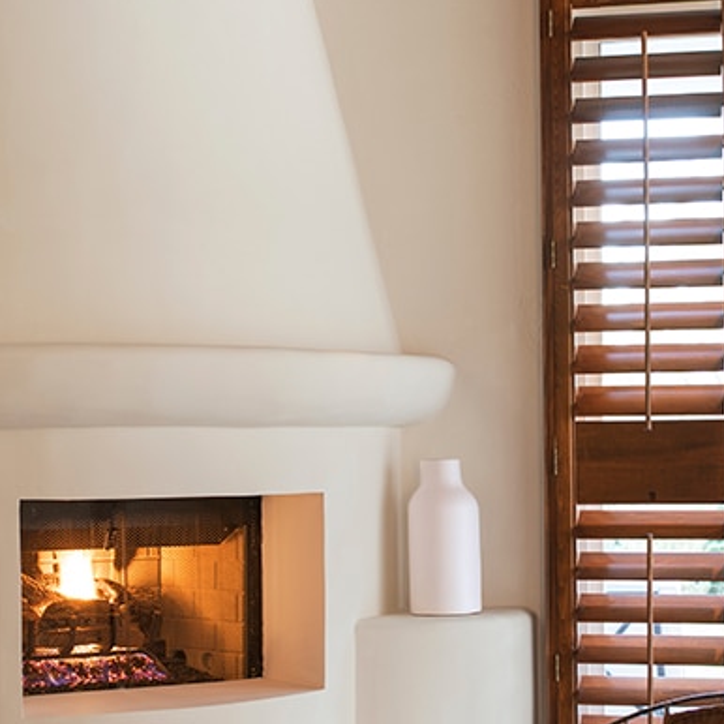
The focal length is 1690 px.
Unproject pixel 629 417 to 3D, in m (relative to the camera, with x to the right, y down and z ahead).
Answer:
(0.65, 0.13, 4.12)

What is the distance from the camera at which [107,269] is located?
12.3 ft

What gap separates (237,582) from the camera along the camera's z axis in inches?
163

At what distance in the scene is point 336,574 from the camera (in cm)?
403

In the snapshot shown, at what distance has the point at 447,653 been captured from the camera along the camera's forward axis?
13.3 feet

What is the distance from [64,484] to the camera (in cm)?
367

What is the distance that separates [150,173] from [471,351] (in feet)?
3.19

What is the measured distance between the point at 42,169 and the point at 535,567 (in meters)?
1.57

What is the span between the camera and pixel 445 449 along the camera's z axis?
14.2 feet

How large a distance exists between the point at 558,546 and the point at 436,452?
406mm

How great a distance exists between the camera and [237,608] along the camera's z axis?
4155 millimetres

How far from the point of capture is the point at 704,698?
3729mm

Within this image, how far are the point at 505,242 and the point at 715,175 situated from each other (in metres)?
0.54

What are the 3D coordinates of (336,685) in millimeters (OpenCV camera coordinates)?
(-60, 770, 4019)

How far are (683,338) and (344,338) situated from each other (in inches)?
32.6

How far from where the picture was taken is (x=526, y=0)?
4.27m

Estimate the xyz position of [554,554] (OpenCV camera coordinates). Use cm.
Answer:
(47, 47, 415)

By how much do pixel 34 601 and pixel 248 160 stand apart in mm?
1149
